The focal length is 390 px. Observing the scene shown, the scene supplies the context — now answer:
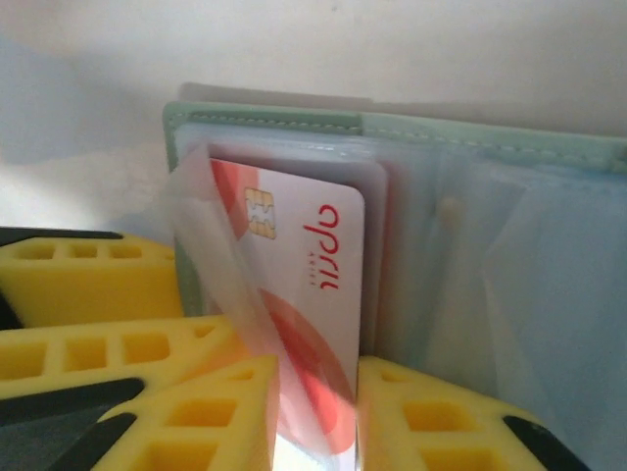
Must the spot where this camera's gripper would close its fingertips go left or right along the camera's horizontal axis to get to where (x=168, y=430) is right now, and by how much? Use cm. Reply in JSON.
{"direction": "left", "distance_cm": 2.4}

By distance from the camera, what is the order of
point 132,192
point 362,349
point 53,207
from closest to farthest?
point 362,349
point 132,192
point 53,207

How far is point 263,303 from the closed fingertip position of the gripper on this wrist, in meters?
0.022

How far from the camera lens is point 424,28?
7.0cm

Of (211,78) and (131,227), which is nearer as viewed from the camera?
(211,78)

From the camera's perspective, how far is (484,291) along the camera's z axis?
7.8 centimetres

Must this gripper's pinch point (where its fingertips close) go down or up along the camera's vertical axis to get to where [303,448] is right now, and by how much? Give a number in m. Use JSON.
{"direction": "down", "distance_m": 0.028}

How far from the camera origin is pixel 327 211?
0.079 meters

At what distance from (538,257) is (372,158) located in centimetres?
3.6

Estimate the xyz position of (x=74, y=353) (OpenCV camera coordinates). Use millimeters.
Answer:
(-49, 24, 79)

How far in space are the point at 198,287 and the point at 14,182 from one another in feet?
0.524

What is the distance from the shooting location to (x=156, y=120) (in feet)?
0.398

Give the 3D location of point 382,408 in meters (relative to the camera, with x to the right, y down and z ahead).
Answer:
(0.013, 0.031, 0.068)

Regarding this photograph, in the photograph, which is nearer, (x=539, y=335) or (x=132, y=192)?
(x=539, y=335)

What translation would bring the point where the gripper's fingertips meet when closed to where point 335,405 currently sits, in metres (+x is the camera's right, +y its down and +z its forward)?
(0.005, 0.009, 0.002)

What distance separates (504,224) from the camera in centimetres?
7.2

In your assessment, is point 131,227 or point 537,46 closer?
point 537,46

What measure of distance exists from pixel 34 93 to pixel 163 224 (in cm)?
8.7

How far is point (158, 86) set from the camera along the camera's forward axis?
0.115 metres

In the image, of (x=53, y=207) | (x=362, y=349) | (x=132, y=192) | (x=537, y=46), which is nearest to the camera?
(x=537, y=46)

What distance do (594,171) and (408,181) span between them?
3.1 cm

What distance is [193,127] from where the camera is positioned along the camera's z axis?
4.16 inches

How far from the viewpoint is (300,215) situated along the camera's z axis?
8.3cm

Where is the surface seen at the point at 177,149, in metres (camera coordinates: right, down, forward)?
(-0.039, -0.025, 0.112)

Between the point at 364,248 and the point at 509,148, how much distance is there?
3.4 centimetres

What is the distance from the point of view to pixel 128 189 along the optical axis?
144 millimetres

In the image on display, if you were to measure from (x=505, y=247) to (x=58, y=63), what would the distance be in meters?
0.163
